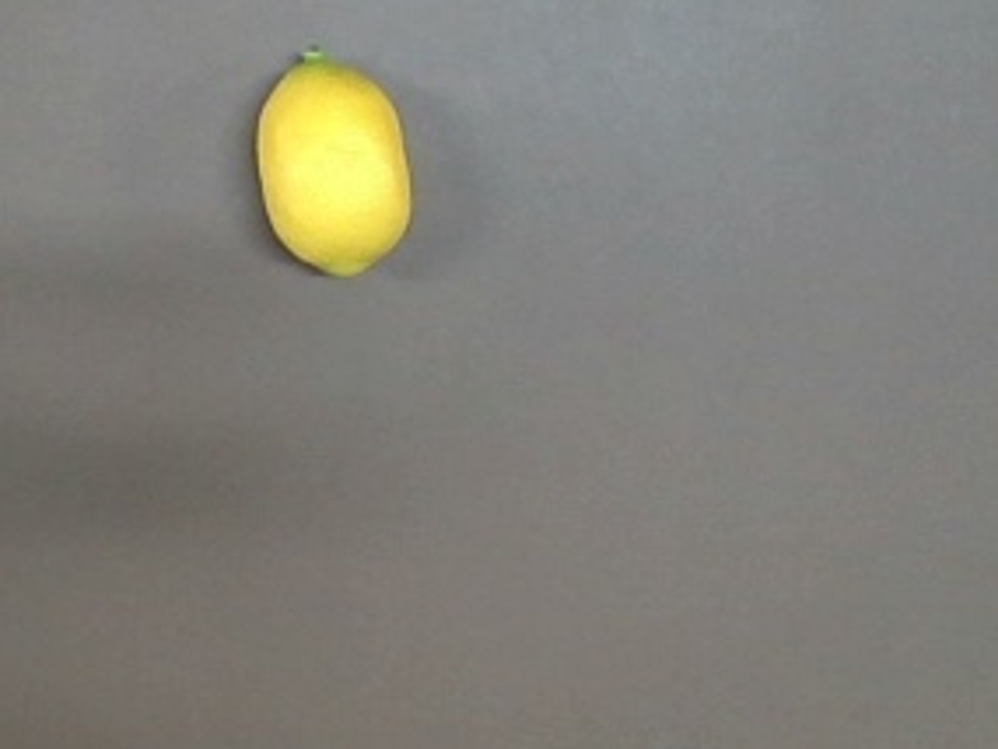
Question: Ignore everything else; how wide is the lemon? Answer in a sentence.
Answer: My estimate is 5.9 cm.

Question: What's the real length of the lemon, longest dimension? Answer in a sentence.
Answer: It's about 9.3 cm long.

